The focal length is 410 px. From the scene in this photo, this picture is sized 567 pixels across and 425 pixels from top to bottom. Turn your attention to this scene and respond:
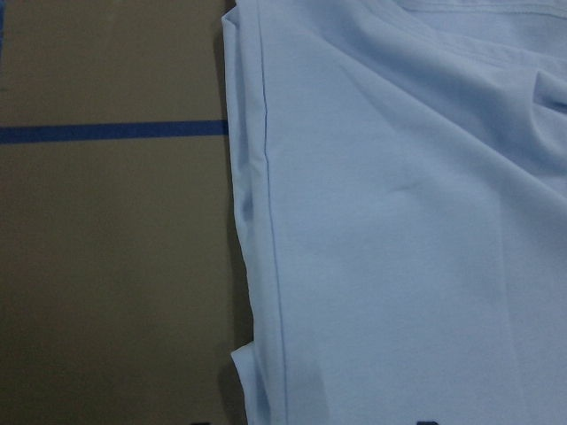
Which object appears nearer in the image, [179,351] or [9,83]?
[179,351]

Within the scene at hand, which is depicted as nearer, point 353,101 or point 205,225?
point 205,225

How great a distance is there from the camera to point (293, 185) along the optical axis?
0.228 metres

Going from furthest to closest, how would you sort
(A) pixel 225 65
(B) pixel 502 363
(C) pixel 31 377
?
1. (A) pixel 225 65
2. (B) pixel 502 363
3. (C) pixel 31 377

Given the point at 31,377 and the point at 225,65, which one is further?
the point at 225,65

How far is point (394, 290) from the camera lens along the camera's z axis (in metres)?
0.221

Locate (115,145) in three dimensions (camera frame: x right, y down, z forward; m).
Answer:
(-0.093, -0.038, 0.228)

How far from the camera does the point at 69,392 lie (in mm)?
186

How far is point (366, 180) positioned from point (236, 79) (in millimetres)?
97

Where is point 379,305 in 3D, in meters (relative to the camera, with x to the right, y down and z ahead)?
(0.051, 0.048, 0.218)

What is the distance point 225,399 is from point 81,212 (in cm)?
11.9

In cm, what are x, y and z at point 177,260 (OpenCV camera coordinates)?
(-5.5, 2.4, 21.3)

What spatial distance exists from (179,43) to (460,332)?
23.6cm

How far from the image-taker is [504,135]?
0.866ft

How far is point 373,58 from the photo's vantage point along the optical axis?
0.883 feet

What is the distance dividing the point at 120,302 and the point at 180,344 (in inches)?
1.43

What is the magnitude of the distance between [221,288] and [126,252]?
52 mm

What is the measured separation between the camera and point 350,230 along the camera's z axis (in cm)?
22.6

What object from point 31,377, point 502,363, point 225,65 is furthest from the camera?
point 225,65

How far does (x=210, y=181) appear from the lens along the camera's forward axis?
230mm

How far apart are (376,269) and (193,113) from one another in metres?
0.138

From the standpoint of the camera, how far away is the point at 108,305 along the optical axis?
201mm

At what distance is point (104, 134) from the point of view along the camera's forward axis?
0.753ft
